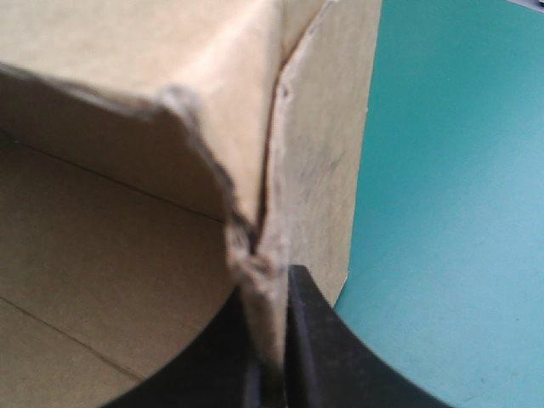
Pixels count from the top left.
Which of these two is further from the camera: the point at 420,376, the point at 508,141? The point at 508,141.
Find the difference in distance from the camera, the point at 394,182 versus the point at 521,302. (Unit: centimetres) ~5.8 cm.
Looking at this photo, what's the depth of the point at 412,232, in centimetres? ~27.2 cm.
